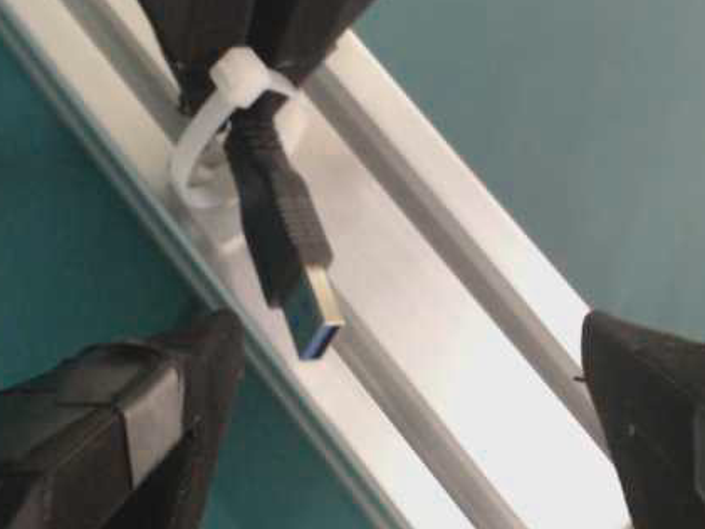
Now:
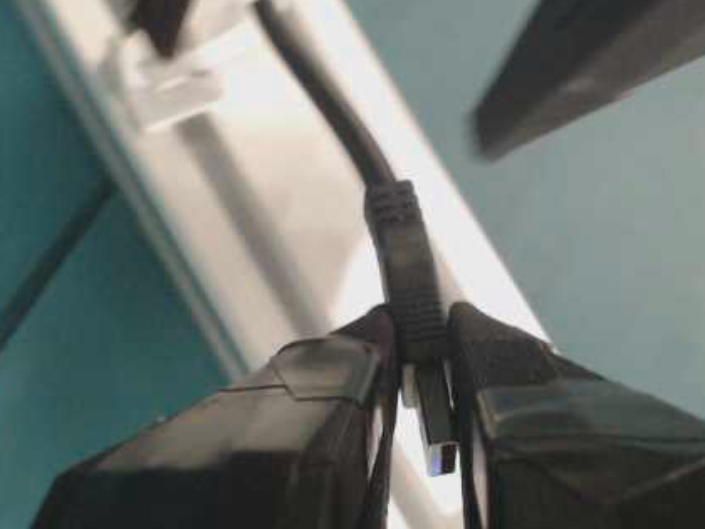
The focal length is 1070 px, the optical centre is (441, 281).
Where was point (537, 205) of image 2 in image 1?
[670, 258]
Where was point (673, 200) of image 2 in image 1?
out of view
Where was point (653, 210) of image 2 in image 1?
out of view
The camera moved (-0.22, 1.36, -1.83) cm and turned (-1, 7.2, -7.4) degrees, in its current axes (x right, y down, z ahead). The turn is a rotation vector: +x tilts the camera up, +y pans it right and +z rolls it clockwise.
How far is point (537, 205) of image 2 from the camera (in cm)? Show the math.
In image 1: (670, 258)
Lens distortion: small
Without the rotation = (670, 258) rotated by (1, -7.2, 7.4) degrees = (535, 261)
Parallax in y = 261 − 205 = 56 px
Pixels from centre = 261 − 281 = -20 px
Depth = (focal length × move down − pixels from centre × move ahead) / parallax = (1070 × 1.36 − (-20) × (-1.83)) / 56 = (1455.2 − 36.6) / 56 = 1418.6 / 56 = 25.3 cm
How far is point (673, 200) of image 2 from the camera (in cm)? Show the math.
In image 1: out of view, so can't triangulate
Estimated depth ≈ 27.3 cm
